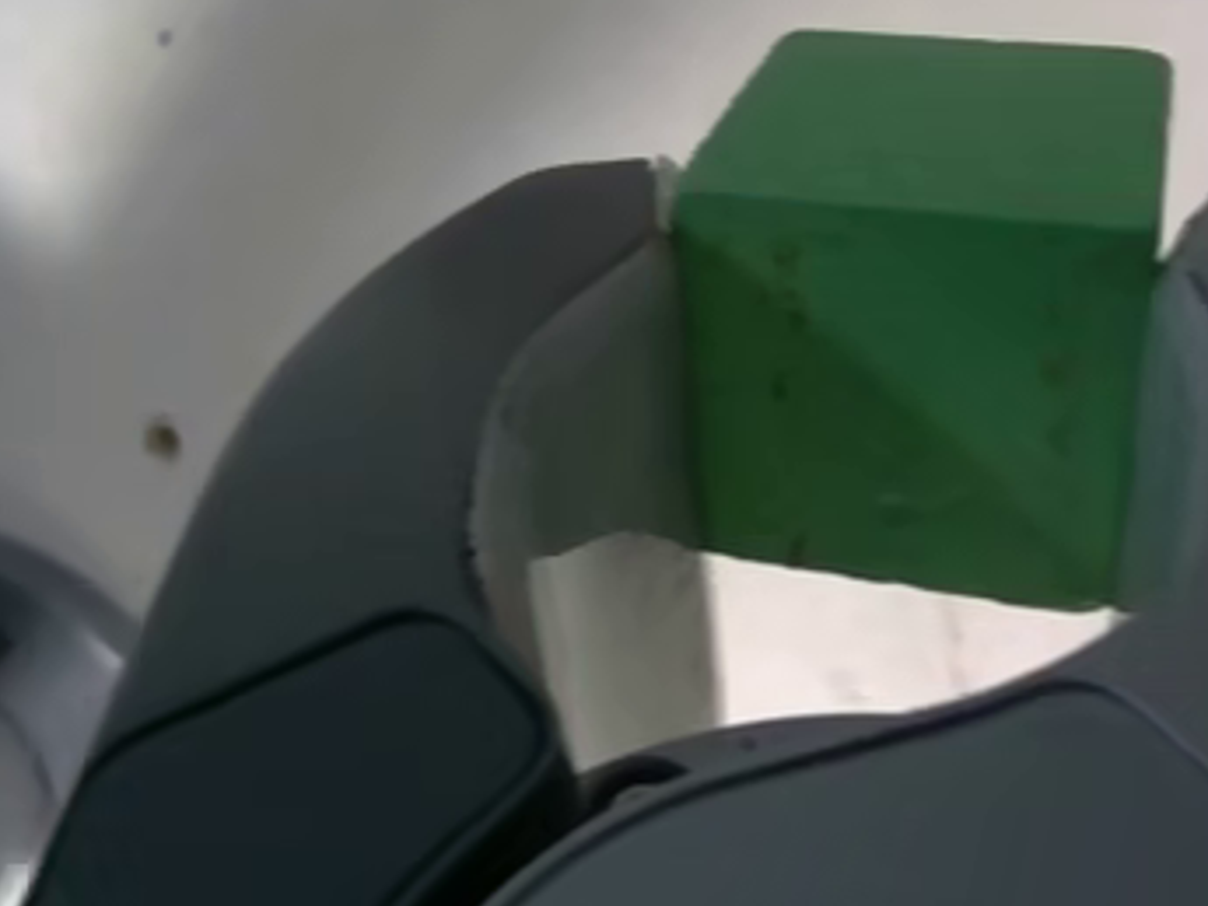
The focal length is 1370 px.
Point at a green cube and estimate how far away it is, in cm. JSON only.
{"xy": [915, 215], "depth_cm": 10.0}
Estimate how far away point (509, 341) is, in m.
0.091
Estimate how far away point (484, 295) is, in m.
0.096
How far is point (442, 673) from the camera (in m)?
0.070
